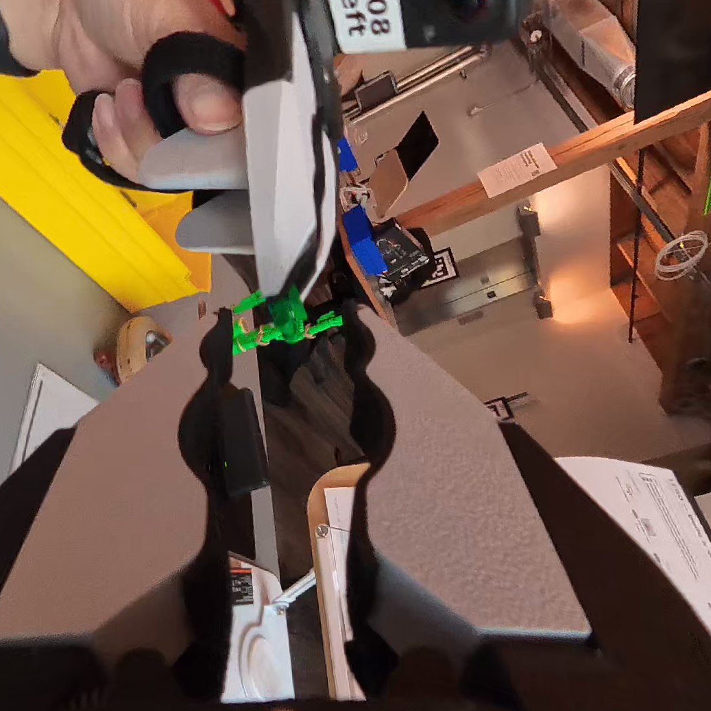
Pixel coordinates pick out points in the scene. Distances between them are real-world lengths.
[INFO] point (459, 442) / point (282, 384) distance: 2820 millimetres
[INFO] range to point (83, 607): 62 millimetres
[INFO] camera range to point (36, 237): 504 millimetres
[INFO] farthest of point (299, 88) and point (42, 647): Point (299, 88)
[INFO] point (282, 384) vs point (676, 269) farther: Point (676, 269)
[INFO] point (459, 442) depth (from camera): 93 millimetres
